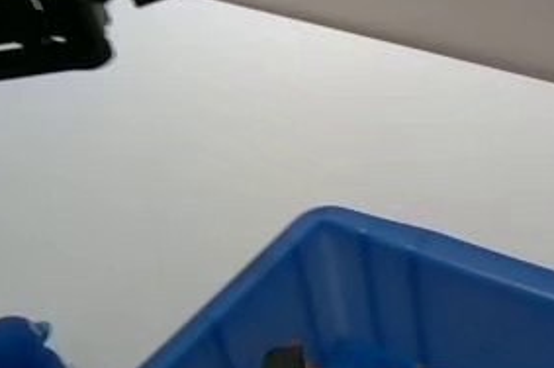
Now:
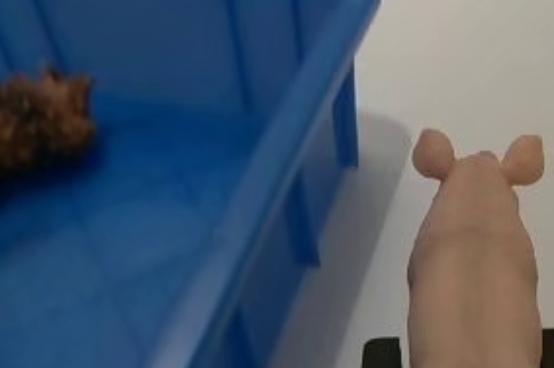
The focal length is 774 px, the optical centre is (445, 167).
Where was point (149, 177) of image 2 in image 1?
out of view
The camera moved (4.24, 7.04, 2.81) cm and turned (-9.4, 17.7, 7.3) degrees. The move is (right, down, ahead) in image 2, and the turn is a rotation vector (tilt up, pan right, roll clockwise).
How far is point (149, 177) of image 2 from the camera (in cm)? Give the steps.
Same point in image 1: out of view, so can't triangulate
Estimated depth ≈ 26.7 cm
